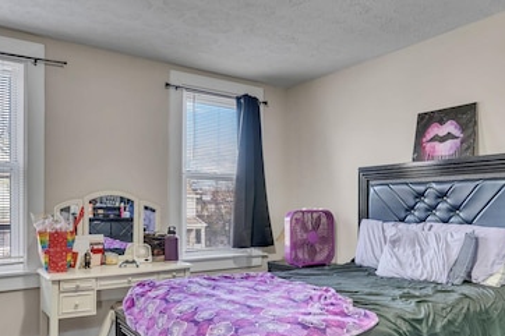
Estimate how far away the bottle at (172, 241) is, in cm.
380.7
